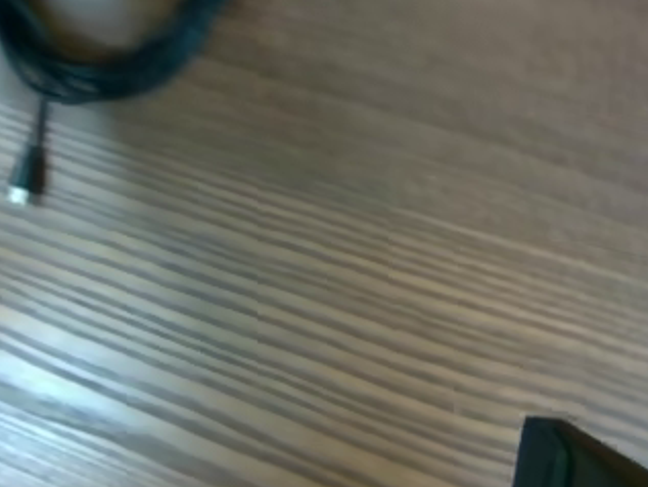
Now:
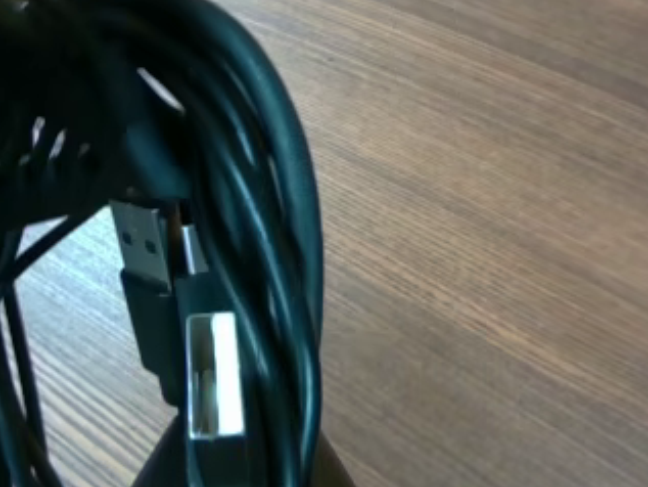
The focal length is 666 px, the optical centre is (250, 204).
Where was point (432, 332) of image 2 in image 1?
out of view
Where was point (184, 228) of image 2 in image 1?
moved
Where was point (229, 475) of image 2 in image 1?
on the gripper
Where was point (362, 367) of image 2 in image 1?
[397, 18]
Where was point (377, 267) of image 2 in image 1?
out of view
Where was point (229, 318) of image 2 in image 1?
moved
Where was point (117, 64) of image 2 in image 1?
moved
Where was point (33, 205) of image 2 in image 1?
moved
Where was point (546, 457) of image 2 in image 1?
[635, 53]
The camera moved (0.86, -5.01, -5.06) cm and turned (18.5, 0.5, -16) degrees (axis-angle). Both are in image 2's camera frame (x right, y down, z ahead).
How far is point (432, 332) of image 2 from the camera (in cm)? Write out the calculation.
Same point in image 1: out of view, so can't triangulate
Estimated depth ≈ 33.4 cm
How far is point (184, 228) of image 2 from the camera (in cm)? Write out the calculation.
Same point in image 1: it moved, so can't triangulate
Estimated depth ≈ 10.1 cm
